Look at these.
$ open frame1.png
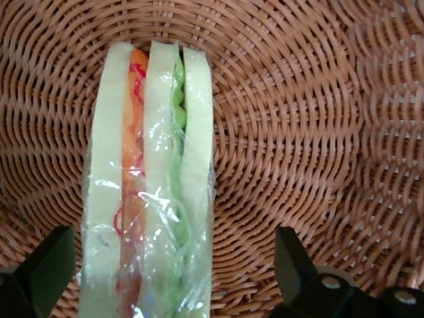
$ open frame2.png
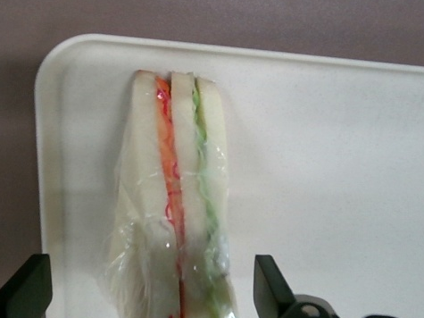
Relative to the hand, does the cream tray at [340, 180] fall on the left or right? Pretty sure it's right.
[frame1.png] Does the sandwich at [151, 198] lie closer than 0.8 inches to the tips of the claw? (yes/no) No.
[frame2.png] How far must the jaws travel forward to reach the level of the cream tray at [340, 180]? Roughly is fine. Something like 3 inches.
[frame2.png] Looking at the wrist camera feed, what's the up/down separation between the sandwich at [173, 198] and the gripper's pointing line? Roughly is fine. Estimate: 1 inch up.
